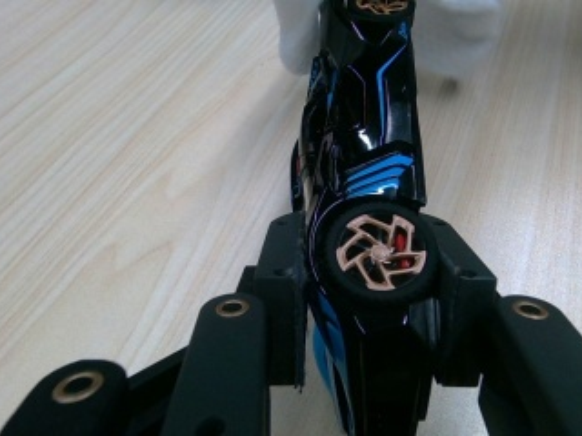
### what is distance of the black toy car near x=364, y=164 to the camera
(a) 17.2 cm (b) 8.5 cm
b

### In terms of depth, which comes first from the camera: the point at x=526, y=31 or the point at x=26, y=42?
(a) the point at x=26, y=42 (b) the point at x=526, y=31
b

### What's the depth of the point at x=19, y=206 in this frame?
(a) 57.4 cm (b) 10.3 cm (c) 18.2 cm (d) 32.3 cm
c

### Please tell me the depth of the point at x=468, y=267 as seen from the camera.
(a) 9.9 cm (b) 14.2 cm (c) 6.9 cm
c

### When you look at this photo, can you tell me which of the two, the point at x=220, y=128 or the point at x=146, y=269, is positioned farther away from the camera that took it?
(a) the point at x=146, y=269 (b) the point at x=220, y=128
b

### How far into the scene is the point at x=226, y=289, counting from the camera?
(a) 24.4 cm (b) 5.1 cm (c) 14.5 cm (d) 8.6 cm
c

